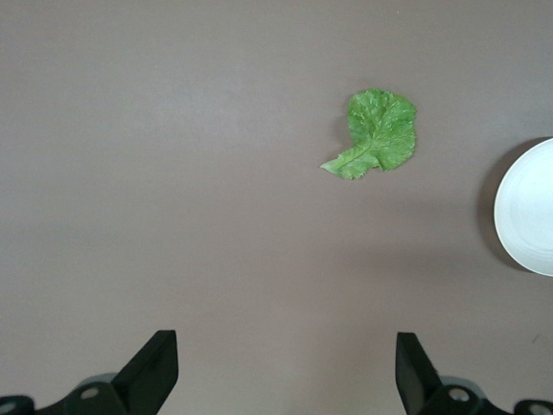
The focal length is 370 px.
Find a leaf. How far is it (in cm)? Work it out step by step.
Location: (380, 115)
Opposite edges: (359, 177), (395, 94)
Size in the image = sqrt((395 - 359)^2 + (177 - 94)^2) = 90 px
True size ≈ 14.2 cm
Distance = focal length * true size / size in the image = 370 * 14.2 / 90 = 58.4 cm
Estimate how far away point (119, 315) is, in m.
0.677
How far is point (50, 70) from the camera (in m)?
0.609
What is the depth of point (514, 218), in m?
0.603
